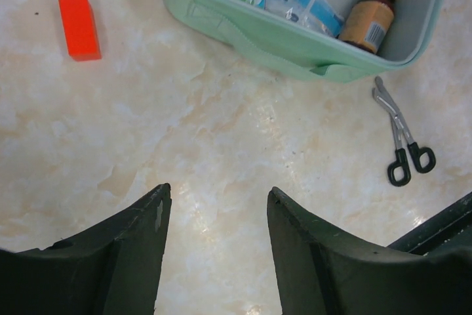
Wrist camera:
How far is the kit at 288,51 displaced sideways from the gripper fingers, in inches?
right by 2.8 in

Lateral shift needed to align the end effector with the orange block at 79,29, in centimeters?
left by 12.7 cm

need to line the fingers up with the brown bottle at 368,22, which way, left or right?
right

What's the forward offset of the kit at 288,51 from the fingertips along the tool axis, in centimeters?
17.7 cm

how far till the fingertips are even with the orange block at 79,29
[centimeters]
17.6 cm

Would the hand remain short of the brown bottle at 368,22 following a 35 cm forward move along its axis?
no

